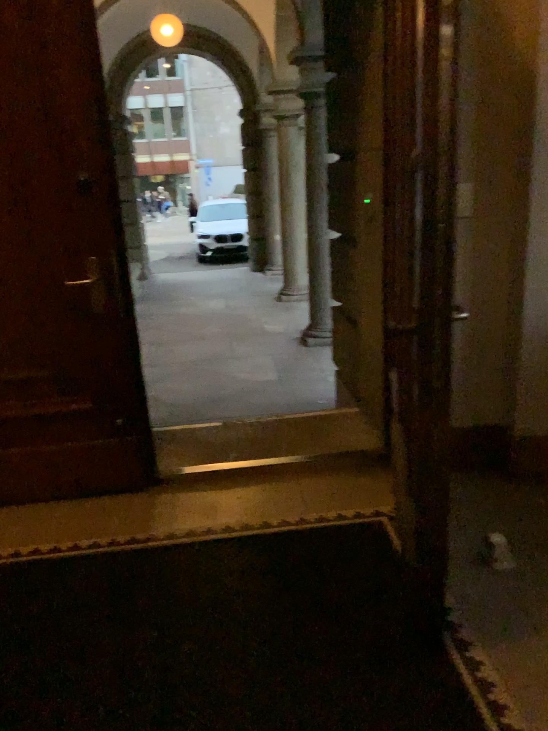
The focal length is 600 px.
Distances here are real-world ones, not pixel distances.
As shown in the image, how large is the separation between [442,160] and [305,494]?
175 centimetres

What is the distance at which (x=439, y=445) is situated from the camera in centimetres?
167

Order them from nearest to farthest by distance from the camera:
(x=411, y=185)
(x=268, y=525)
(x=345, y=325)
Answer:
(x=411, y=185) < (x=268, y=525) < (x=345, y=325)

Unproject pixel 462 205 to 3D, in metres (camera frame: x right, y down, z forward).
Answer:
(0.83, -0.66, 2.63)

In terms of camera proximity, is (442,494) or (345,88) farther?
(345,88)

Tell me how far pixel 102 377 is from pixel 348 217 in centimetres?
173

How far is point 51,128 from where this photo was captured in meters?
2.42

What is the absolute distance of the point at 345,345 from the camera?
3.95m

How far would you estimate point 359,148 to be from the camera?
10.1ft

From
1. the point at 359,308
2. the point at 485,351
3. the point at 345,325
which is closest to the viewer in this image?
the point at 485,351

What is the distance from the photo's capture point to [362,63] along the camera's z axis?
2893 millimetres

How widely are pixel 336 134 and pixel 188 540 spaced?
8.47ft

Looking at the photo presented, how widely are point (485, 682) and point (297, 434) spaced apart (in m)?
1.77

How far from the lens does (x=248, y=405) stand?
14.5ft

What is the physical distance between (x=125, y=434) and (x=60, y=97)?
4.83 feet

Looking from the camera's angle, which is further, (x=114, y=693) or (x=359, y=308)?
(x=359, y=308)

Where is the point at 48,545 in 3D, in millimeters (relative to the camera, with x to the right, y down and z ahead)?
(-928, 778, 2498)

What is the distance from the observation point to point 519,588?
208cm

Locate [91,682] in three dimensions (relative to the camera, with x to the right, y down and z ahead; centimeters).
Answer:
(-54, 97, 180)

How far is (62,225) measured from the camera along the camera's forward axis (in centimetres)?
254

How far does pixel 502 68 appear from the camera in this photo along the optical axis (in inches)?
95.5

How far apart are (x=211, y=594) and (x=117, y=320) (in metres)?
1.24

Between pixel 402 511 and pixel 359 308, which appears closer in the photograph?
pixel 402 511
